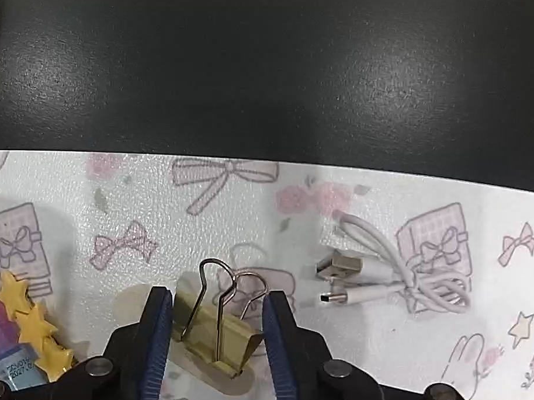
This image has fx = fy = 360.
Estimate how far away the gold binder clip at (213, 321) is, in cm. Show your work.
Physical size: about 4.0 cm
Edge pixels: (193, 354), (246, 270)
Apparent size = sqrt((246 - 193)^2 + (354 - 270)^2) = 99 px
Depth = focal length * physical size / apparent size = 360 * 4.0 / 99 = 14.5 cm
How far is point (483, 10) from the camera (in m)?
0.129
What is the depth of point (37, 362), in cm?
13.7
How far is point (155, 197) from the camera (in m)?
0.142
